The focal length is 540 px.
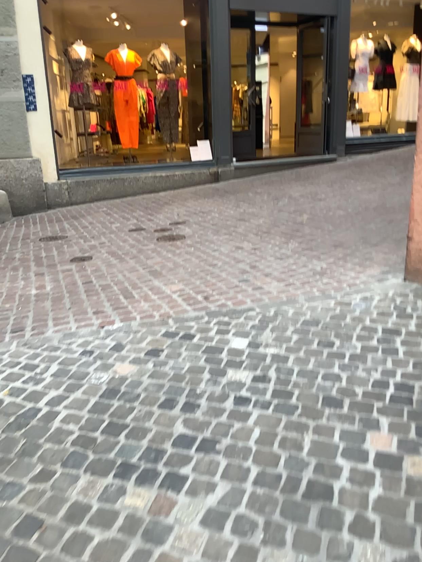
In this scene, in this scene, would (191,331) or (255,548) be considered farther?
(191,331)

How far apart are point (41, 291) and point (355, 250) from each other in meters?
2.34

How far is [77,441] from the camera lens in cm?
212

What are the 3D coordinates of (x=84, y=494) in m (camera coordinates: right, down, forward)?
(-0.44, 0.74, 1.86)

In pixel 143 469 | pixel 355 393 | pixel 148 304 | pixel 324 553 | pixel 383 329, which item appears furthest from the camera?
pixel 148 304

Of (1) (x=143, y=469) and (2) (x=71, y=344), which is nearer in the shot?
(1) (x=143, y=469)

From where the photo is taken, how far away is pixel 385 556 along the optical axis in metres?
1.54

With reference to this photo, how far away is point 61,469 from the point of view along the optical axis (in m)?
1.99

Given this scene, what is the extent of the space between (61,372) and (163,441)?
0.78m

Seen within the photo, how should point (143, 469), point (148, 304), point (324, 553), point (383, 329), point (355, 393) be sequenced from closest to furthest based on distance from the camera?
1. point (324, 553)
2. point (143, 469)
3. point (355, 393)
4. point (383, 329)
5. point (148, 304)

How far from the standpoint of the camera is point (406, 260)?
11.6 ft

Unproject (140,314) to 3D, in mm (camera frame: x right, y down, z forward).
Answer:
(-419, 199, 3231)

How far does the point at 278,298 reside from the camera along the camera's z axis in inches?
130

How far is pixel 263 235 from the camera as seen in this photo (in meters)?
4.78

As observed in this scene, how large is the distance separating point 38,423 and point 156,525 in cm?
78

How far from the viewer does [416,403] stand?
2.19 m

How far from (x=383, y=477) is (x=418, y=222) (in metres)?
1.97

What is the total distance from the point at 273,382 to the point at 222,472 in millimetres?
595

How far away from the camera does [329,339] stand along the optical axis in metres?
2.75

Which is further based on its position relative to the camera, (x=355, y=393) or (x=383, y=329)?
(x=383, y=329)

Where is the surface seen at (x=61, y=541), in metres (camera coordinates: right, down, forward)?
(-0.47, 0.82, 1.69)

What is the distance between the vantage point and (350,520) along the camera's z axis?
1.67 metres

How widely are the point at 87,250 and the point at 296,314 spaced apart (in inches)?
97.3
